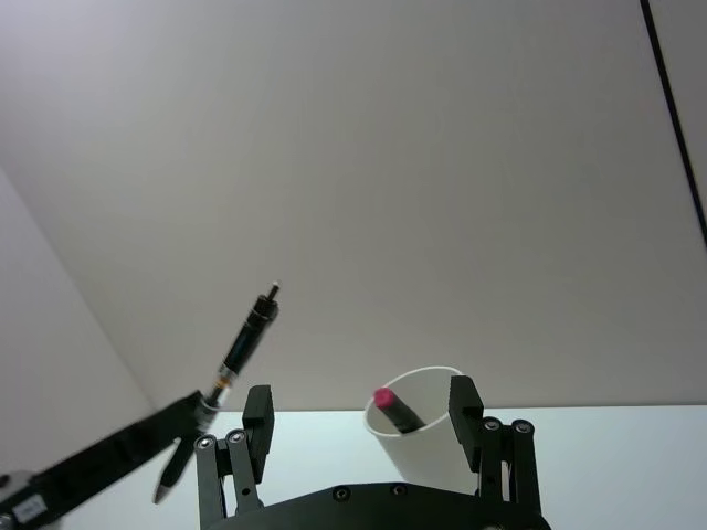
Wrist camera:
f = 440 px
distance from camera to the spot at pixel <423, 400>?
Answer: That's 0.398 m.
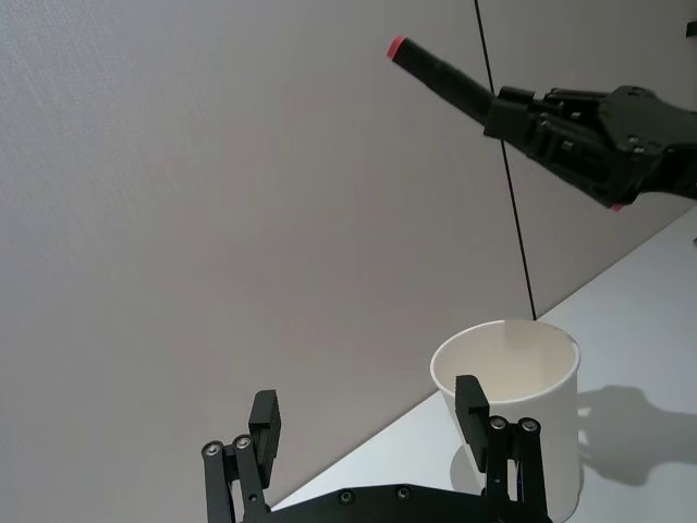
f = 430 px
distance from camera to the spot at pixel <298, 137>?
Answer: That's 0.339 m.
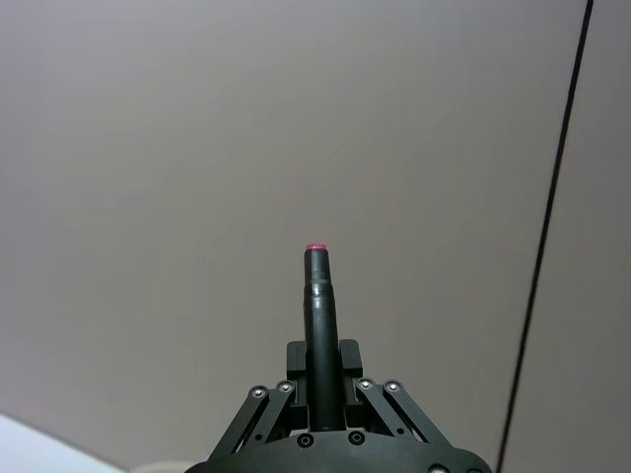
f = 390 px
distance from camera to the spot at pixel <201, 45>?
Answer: That's 0.379 m.
